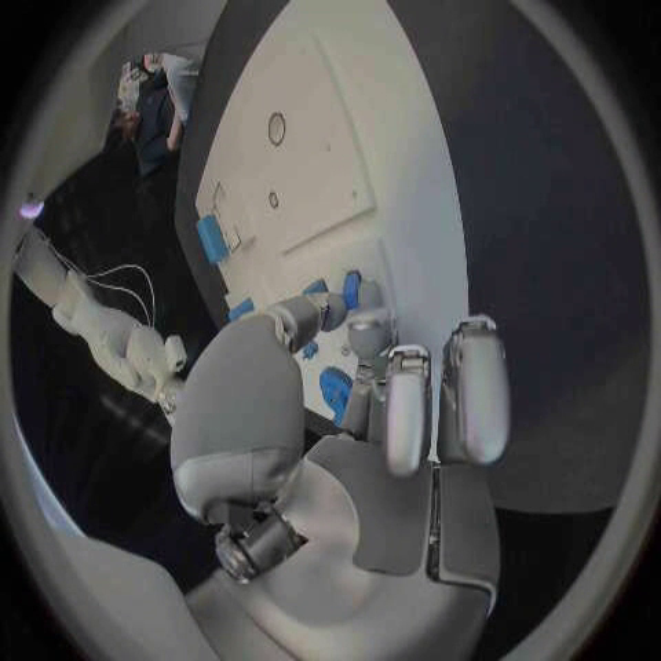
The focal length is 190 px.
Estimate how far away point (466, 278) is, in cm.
9.8
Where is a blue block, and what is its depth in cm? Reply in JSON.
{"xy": [212, 240], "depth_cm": 24.4}
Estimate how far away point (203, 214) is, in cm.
28.0
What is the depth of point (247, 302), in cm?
25.5
